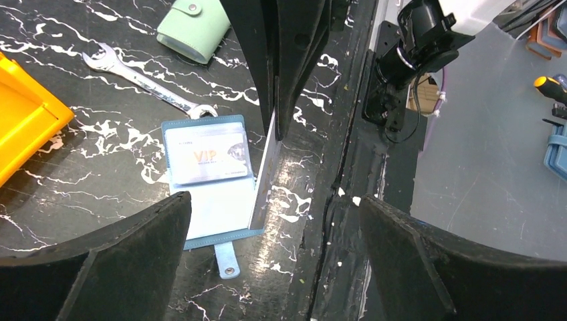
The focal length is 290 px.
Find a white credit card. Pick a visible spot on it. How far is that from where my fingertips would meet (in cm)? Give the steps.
Where the fingertips would meet: at (273, 197), depth: about 14.9 cm
White credit card: at (207, 157), depth: about 35.2 cm
Ahead = object depth - fingertip depth = 35.2 - 14.9 = 20.3 cm
Right of the fingertips: about -8.4 cm
Down from the fingertips: about -2.5 cm
Distance = sqrt(ahead^2 + right^2 + down^2) = sqrt(20.3^2 + (-8.4)^2 + (-2.5)^2) = 22.1 cm
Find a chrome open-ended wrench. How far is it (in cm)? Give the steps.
Location: (107, 63)
Opposite edges: (100, 57), (217, 115)
Span in the image = sqrt((217 - 100)^2 + (115 - 57)^2) = 131 px
Actual span: about 16.3 cm
Depth = focal length * actual span / span in the image = 290 * 16.3 / 131 = 36.1 cm
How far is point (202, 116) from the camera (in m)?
0.379
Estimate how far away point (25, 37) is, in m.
0.350
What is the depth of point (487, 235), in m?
0.456
